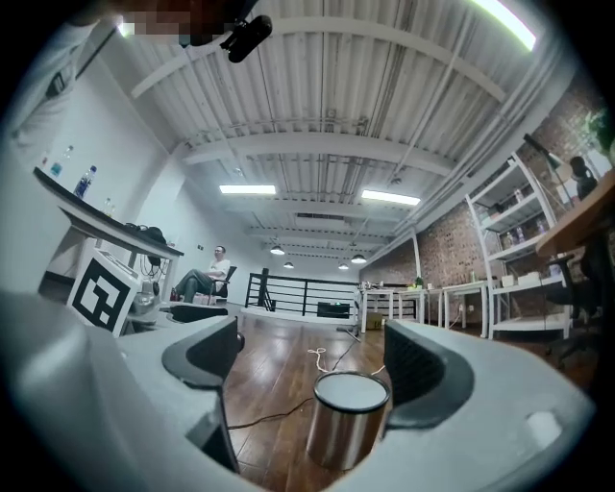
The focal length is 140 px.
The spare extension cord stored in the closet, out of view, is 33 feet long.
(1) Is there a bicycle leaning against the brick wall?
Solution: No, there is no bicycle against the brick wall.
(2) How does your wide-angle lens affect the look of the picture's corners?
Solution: They are dark and distorted.
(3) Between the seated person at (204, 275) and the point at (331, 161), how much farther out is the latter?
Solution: by 2.0 ft
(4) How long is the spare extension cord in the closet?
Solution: The spare extension cord is 33 feet long.
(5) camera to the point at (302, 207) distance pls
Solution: About 12.0 ft.
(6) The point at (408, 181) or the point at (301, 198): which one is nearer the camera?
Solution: It looks like the point at (408, 181) is nearer.
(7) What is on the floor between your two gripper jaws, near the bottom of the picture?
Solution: A shiny metal cylindrical container
